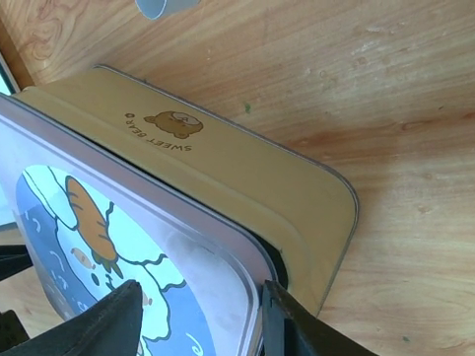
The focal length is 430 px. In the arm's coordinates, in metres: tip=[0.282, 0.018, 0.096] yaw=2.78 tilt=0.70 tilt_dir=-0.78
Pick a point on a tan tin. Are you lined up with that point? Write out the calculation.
Tan tin: at (277, 187)
Going straight down, the gripper lands at: (216, 277)
Gap right in the picture ≈ -0.001 m
Gap up in the picture ≈ 0.019 m
Picture right, in the arm's axes = (cos(yaw), sin(yaw)) = (cos(2.78), sin(2.78)) = (-0.935, 0.354)
Picture up, in the arm's axes = (-sin(yaw), cos(yaw)) = (-0.354, -0.935)
Move = gap right × picture right + gap up × picture up = -0.001 × (-0.935, 0.354) + 0.019 × (-0.354, -0.935) = (-0.006, -0.018) m
Goal = tip + move = (0.282, 0.018) + (-0.006, -0.018) = (0.276, 0.000) m
Length of the move = √((-0.006)² + (-0.018)²) = 0.019 m
Lined up (within 0.02 m)? 0.019 < 0.02, so yes
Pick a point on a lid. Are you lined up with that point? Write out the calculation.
Lid: at (100, 227)
Going straight down, the gripper lands at: (216, 277)
Gap right in the picture ≈ -0.068 m
Gap up in the picture ≈ -0.007 m (measured parallel to the ground, though from here the point appears above the landing spot)
Picture right, in the arm's axes = (cos(yaw), sin(yaw)) = (cos(2.78), sin(2.78)) = (-0.935, 0.354)
Picture up, in the arm's axes = (-sin(yaw), cos(yaw)) = (-0.354, -0.935)
Move = gap right × picture right + gap up × picture up = -0.068 × (-0.935, 0.354) + (-0.007) × (-0.354, -0.935) = (0.066, -0.018) m
Goal = tip + move = (0.282, 0.018) + (0.066, -0.018) = (0.348, 0.000) m
Length of the move = √(0.066² + (-0.018)²) = 0.068 m
Lined up (within 0.02 m)? 0.068 ≥ 0.02, so no
